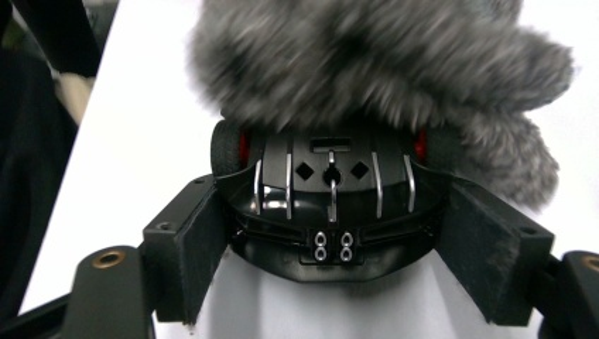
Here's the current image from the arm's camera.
Where along the depth axis is the black toy car at pixel (x=329, y=202), counting from the camera? Give it in inches.
=> 2.9
Depth of pixel (x=557, y=69) from the viewer? Give it in inches.
=> 2.7
how far apart pixel (x=591, y=229) and the black toy car at pixel (x=329, y=202)
Give it in inches.
=> 4.4
pixel (x=591, y=229) further from lens than pixel (x=481, y=51)
(Y/N)
=> Y
Pixel (x=335, y=216) is how far from the camera? Give it in inches.
=> 2.9
Tell me the distance from the viewpoint to pixel (x=247, y=301). Give it in inches.
=> 4.0
